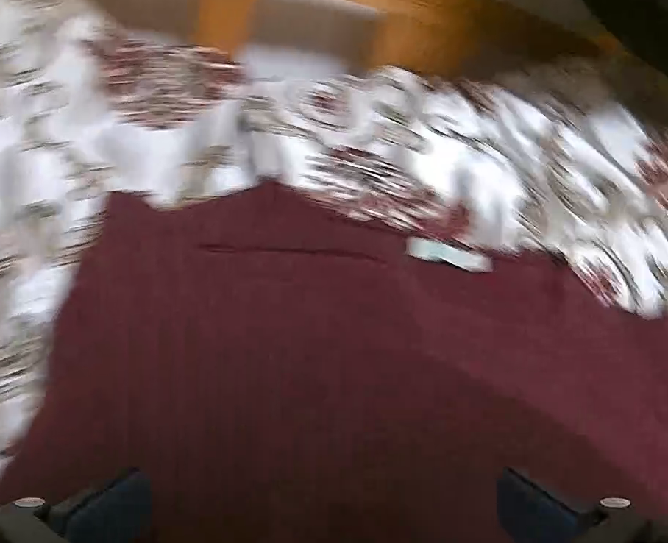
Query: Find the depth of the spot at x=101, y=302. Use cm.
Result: 25.1
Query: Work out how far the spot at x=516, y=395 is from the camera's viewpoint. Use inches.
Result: 11.3
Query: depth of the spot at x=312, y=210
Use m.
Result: 0.346
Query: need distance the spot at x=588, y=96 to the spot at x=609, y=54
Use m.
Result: 0.103
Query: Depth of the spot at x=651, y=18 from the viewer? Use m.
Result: 0.381
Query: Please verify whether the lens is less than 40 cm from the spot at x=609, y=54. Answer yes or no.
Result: No.
